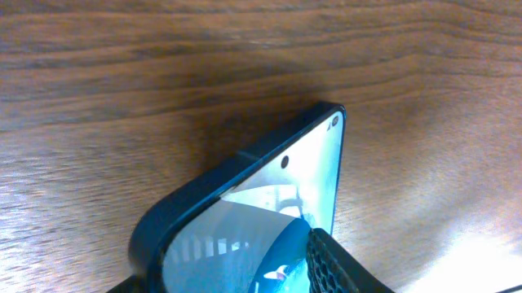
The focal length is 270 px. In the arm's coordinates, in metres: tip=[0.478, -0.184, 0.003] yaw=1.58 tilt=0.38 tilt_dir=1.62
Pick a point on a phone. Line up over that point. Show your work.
Phone: at (267, 183)
Where the gripper would land: (258, 240)
Error right in the image ~ -0.001 m
Error up in the image ~ 0.029 m
Image right, in the arm's axes = (cos(yaw), sin(yaw)) = (cos(1.58), sin(1.58)) = (-0.009, 1.000)
Image up, in the arm's axes = (-sin(yaw), cos(yaw)) = (-1.000, -0.009)
Move = error right * image right + error up * image up = -0.001 * (-0.009, 1.000) + 0.029 * (-1.000, -0.009) = (-0.029, -0.001) m
Goal = tip + move = (0.478, -0.184) + (-0.029, -0.001) = (0.449, -0.185) m
Distance to move = sqrt((-0.029)**2 + (-0.001)**2) = 0.029 m
Lined up before moving (within 0.02 m)? 0.029 >= 0.02, so no
